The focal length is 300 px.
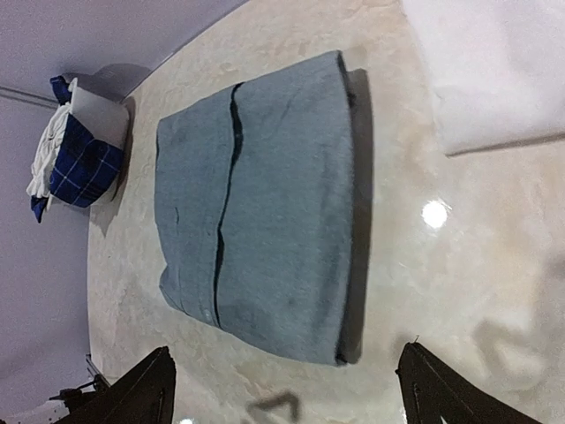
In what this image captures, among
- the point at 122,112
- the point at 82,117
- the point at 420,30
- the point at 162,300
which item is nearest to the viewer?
the point at 420,30

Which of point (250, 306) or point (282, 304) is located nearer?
point (282, 304)

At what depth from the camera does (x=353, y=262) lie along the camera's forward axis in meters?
0.23

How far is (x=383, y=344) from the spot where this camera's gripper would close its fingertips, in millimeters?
139

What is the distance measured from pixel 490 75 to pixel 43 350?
103.4cm

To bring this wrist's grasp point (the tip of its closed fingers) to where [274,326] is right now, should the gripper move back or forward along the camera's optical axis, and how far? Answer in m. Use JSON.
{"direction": "forward", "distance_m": 0.131}

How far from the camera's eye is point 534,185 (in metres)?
0.15

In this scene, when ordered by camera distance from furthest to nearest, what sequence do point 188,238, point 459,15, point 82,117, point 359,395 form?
point 82,117
point 188,238
point 359,395
point 459,15

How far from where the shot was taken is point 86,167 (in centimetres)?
46.7

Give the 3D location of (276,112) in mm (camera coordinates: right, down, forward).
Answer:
(-6, -83, 246)

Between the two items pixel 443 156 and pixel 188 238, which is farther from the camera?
pixel 188 238

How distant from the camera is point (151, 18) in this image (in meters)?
0.42

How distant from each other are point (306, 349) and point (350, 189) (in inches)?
4.69

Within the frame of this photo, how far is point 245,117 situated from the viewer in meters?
0.27

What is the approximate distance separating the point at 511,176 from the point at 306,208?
146mm

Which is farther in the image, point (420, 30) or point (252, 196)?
point (252, 196)

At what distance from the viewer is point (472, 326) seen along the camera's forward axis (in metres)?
0.16

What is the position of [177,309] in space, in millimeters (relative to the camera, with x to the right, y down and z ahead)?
(-131, 122, 344)

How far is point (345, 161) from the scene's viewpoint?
0.20 metres

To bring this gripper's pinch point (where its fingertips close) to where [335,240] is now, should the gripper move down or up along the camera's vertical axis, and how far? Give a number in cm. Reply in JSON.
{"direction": "up", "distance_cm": 3.3}

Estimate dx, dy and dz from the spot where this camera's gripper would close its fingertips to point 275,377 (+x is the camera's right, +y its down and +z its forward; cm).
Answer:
(-0.9, 10.8, 16.8)

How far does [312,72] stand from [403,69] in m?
0.07

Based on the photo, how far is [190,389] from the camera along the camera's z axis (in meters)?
0.35

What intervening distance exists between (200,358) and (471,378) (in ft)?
0.99

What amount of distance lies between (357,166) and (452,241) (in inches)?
3.72

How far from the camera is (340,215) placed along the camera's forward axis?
0.20m

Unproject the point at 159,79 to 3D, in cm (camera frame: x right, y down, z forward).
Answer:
(-24.1, -25.4, 51.3)
